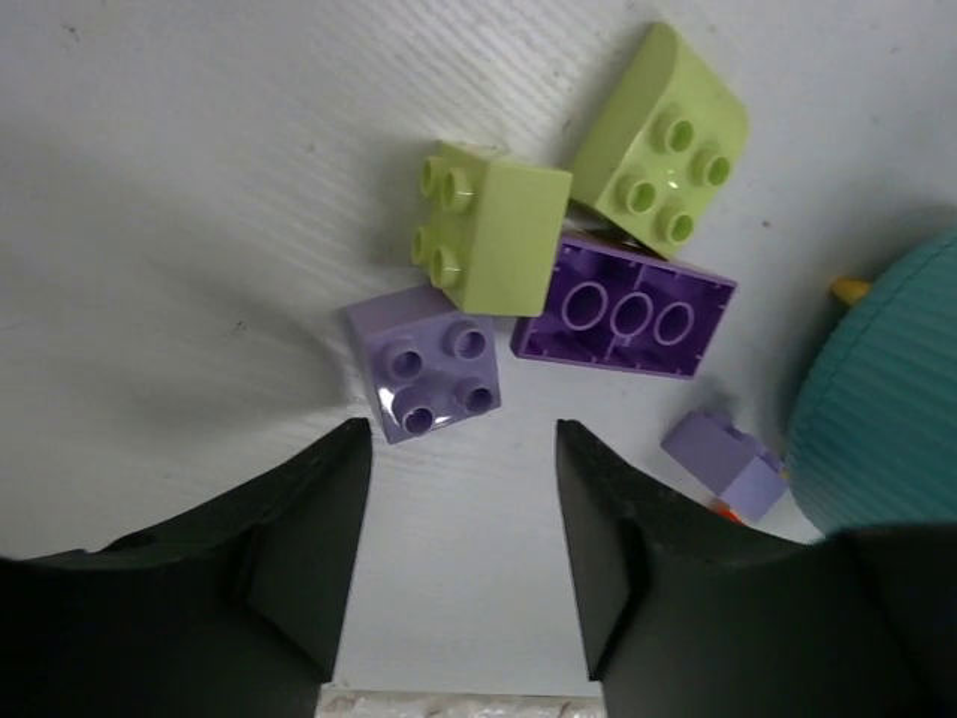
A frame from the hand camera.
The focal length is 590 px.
Between the small lilac square plastic brick seen at (426,364) and the upturned purple rectangular plastic brick seen at (625,317), my fingertips are closest to the small lilac square plastic brick.
The depth of the round teal plastic dish seen at (882,404) is 0.189 m.
The round teal plastic dish seen at (882,404) lies to the gripper's right.
